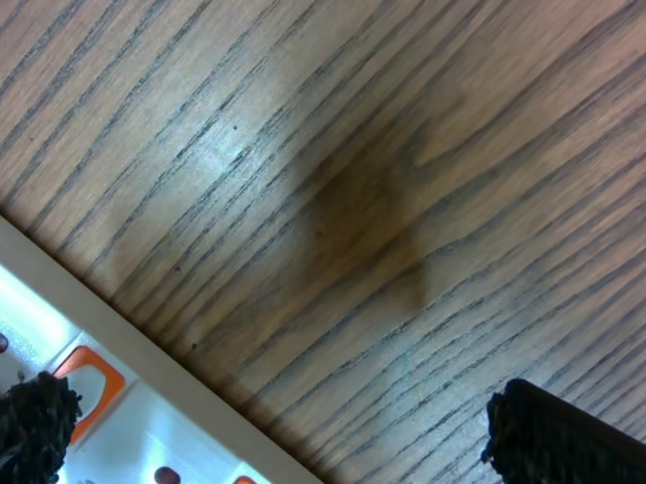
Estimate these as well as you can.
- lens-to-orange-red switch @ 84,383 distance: 10.5 cm
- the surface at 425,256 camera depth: 12.5 cm
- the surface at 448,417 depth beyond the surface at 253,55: 2.3 cm
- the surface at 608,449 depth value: 6.9 cm
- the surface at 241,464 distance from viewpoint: 11.5 cm
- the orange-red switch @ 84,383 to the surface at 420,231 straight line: 9.7 cm
